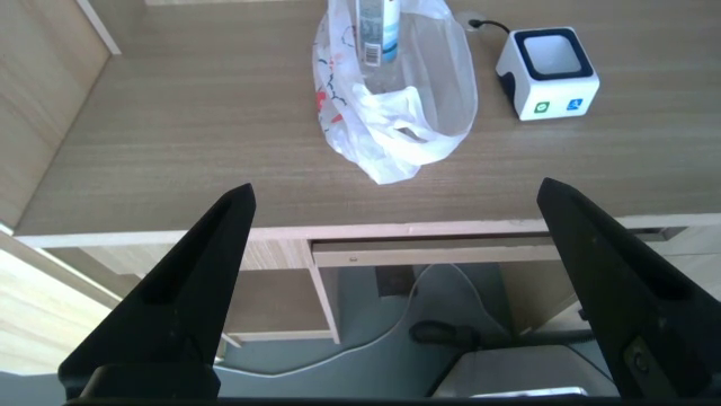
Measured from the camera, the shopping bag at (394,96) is 33.9 cm away.
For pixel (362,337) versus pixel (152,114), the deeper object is pixel (362,337).
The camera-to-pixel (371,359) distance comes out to 98.4 cm.
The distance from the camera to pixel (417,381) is 95.4 cm.
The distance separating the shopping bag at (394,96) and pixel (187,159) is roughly 27.7 cm.
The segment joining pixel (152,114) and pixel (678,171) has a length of 68.2 cm.
